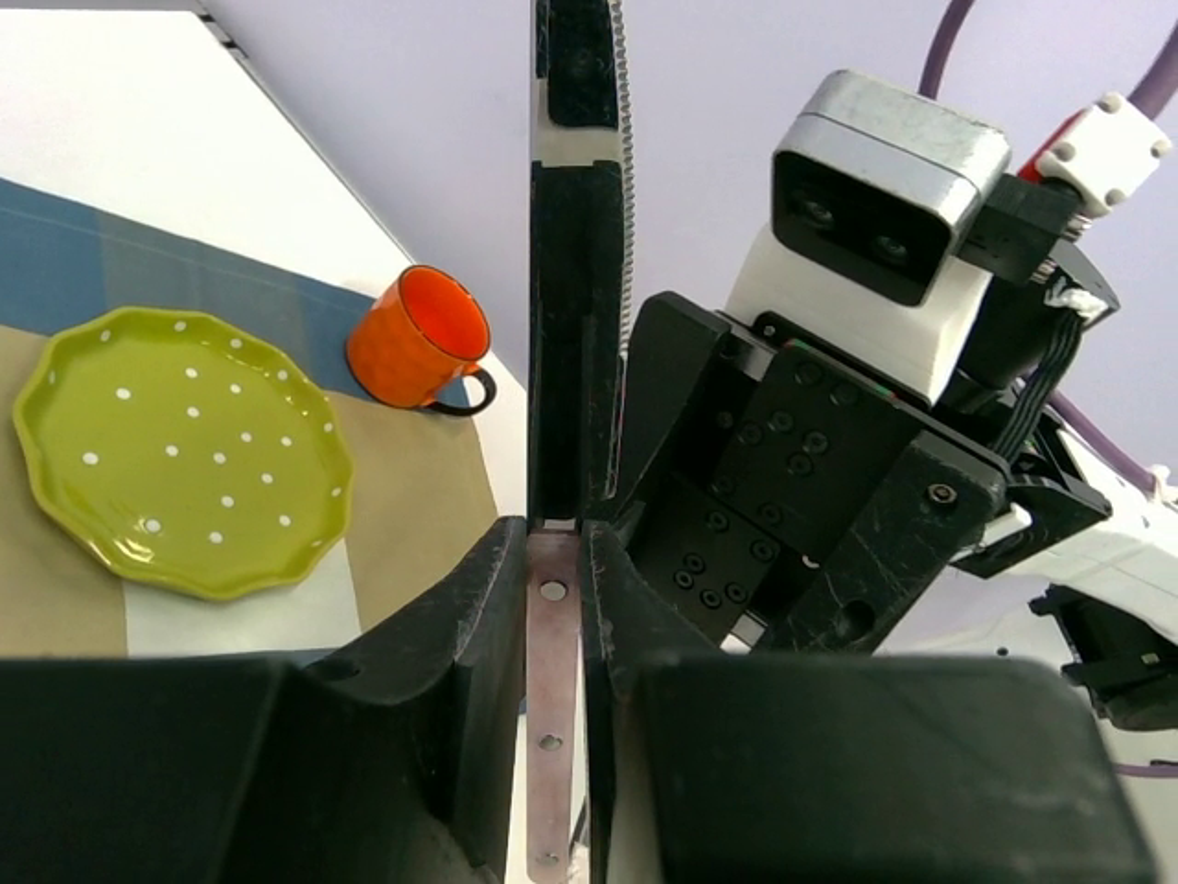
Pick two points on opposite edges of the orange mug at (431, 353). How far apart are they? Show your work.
True size ≈ 11.1 cm
Edges: (384, 401), (479, 306)
Size in pixels = sqrt((479 - 384)^2 + (401 - 306)^2) = 134 px
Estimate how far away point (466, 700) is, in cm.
7.2
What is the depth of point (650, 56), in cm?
61.5
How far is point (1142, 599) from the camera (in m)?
0.353
